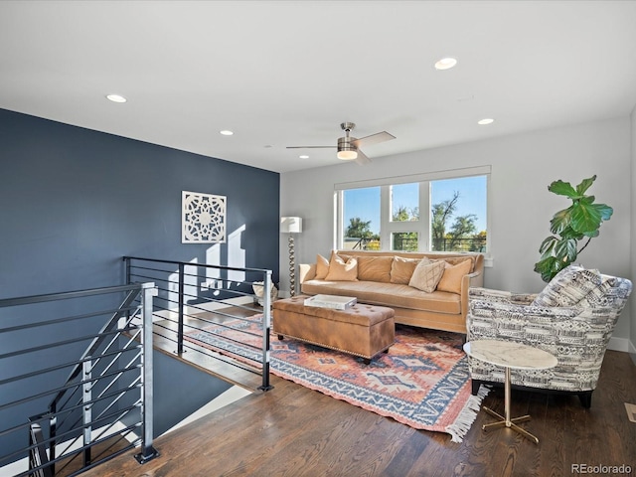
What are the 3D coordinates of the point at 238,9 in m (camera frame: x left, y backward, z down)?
(0.45, -1.93, -1.29)

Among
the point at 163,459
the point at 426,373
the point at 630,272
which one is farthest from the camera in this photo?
the point at 630,272

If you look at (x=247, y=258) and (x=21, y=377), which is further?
(x=247, y=258)

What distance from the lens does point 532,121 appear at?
379 cm

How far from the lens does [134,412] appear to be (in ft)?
13.4

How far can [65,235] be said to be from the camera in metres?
3.83

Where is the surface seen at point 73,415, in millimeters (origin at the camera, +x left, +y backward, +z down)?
(2842, -3971, 2058)

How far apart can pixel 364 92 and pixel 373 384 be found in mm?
2473

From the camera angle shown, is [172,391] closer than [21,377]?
No

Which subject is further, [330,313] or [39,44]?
[330,313]

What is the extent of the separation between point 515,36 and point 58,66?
10.6 ft

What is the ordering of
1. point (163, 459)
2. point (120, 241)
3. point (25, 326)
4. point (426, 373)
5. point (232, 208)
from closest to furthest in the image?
point (25, 326) → point (163, 459) → point (426, 373) → point (120, 241) → point (232, 208)

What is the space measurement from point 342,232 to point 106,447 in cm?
428

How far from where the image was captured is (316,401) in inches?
98.5

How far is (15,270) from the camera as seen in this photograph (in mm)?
3479

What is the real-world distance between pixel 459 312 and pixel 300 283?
2312mm

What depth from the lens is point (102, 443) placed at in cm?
373

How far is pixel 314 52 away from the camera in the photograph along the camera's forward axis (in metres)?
2.37

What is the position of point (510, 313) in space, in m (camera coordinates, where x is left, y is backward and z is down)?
(-1.36, -2.42, 0.53)

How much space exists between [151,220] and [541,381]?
4.63m

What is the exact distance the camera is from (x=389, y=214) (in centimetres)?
547

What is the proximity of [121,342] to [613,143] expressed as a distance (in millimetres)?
6091

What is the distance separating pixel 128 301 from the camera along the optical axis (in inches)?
77.5
